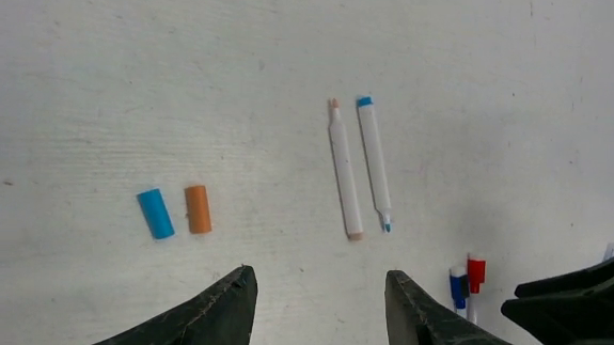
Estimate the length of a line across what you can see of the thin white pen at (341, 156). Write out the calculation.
Physical size ≈ 11.3 cm
Edge pixels: (332, 100), (356, 241)
Apparent size = √((356 - 332)² + (241 - 100)²) = 143 px
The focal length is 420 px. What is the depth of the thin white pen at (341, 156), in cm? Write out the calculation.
Distance = focal length × physical size / apparent size = 420 × 11.3 / 143 = 33.2 cm
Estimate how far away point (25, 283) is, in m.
0.23
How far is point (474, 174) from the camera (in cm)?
42.4
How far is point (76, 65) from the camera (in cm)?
23.7
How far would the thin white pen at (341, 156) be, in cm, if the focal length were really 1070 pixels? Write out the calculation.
Distance = focal length × physical size / apparent size = 1070 × 11.3 / 143 = 84.6 cm
